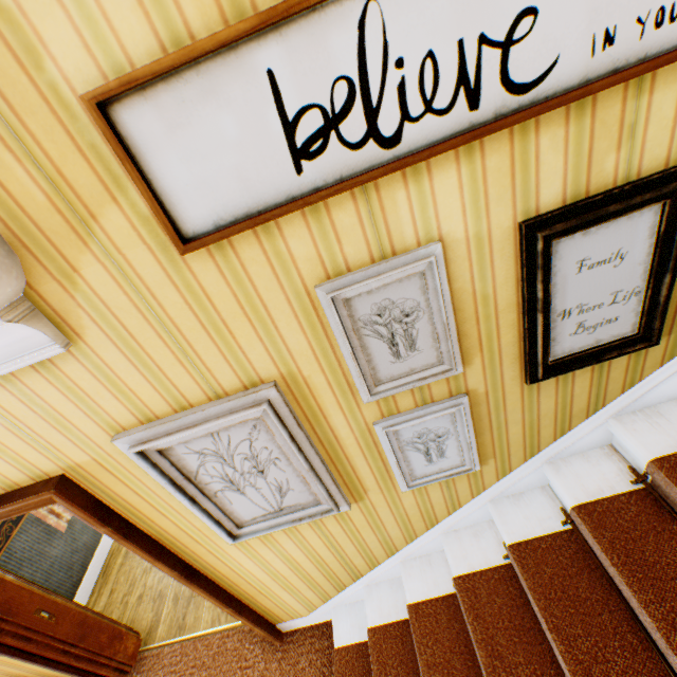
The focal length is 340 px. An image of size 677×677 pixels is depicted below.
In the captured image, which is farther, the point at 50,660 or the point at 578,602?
the point at 50,660

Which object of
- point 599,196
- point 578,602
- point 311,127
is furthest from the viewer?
point 578,602

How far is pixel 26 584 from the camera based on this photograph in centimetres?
252

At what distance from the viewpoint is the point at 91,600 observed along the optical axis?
146 inches

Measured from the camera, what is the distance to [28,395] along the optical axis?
1307 millimetres

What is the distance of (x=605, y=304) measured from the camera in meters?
1.33

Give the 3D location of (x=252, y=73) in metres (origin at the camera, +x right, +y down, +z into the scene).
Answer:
(-0.21, -0.64, 0.82)

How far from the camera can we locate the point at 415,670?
2.09 m

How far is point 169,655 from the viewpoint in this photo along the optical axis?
9.96ft

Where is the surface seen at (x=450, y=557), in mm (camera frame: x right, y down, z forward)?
(692, 1361, 2100)

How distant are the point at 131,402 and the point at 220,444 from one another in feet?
1.35

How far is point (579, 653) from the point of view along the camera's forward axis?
1456 millimetres

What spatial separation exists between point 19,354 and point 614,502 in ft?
8.46

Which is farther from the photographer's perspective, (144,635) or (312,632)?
(144,635)

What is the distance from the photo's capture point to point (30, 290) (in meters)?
1.09

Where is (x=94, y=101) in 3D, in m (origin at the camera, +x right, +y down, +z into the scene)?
(-0.58, -0.56, 0.80)

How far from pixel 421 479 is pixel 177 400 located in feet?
4.30

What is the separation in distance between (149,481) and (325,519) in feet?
3.25

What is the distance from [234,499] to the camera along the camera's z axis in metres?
1.78

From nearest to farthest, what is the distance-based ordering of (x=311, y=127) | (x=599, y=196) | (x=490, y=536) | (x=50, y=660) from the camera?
(x=311, y=127)
(x=599, y=196)
(x=490, y=536)
(x=50, y=660)

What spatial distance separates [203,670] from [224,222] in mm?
3747

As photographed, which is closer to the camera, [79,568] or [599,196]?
[599,196]

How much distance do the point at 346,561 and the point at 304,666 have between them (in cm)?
115
